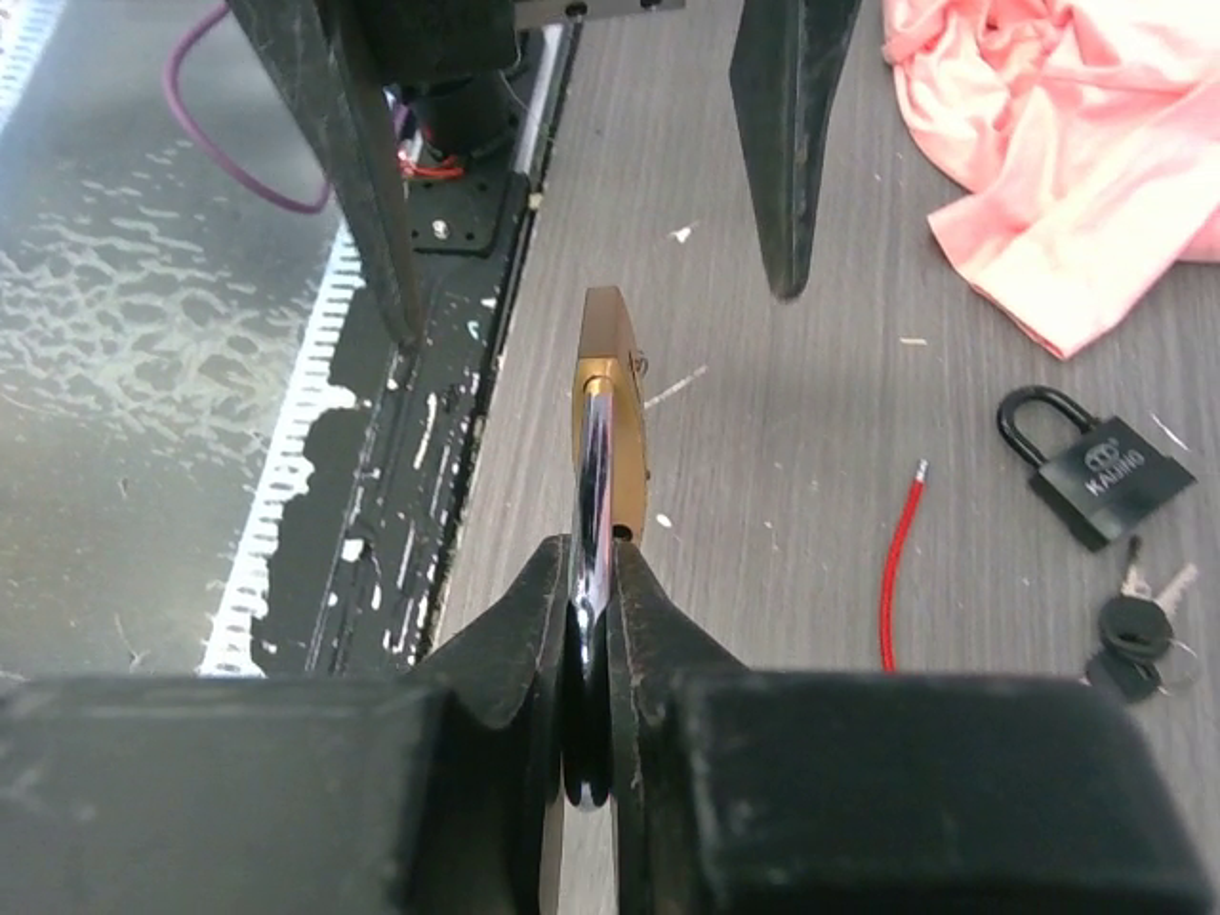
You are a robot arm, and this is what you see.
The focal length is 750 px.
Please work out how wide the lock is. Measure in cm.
about 5.4 cm
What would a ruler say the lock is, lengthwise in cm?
about 8.6 cm
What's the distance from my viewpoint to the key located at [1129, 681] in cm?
about 34.8 cm
